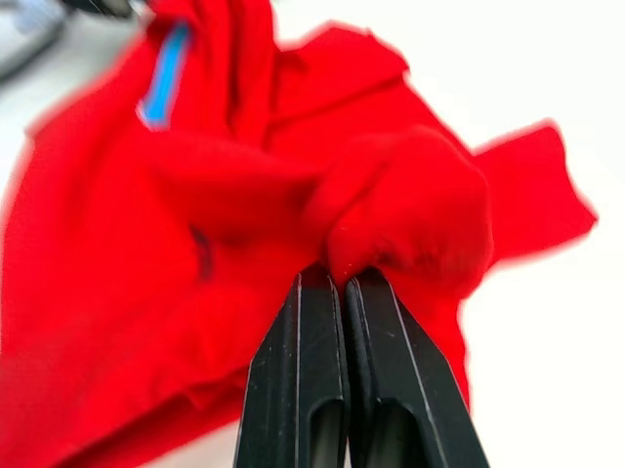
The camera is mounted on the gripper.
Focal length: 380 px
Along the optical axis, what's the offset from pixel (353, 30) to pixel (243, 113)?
-5.0 cm
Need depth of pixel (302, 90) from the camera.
22.4 cm
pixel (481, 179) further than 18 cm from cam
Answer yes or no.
no
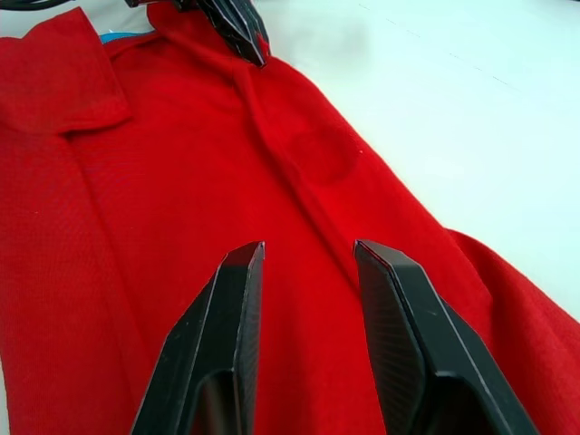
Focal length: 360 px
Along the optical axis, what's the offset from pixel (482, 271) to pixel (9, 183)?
2.5 cm
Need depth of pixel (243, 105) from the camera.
24.4 cm
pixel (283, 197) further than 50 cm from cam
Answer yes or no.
no
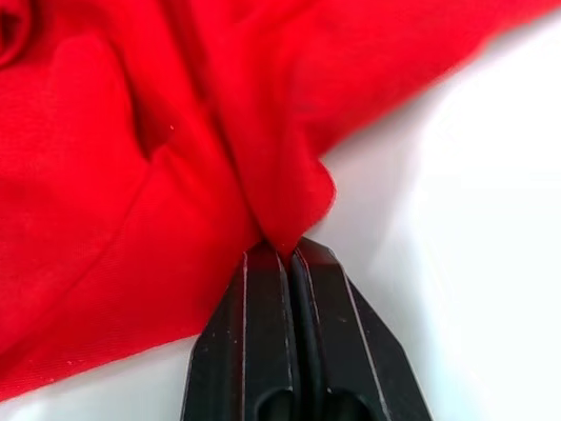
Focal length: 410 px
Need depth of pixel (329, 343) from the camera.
6.2 cm
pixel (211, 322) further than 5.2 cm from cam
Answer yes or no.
yes
